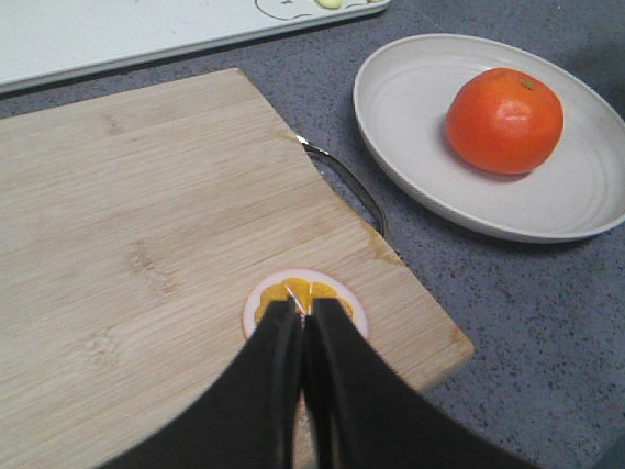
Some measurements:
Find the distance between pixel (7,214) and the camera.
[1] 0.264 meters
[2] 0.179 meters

1

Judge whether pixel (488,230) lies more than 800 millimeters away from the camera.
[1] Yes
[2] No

2

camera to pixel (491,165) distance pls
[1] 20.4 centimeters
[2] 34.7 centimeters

2

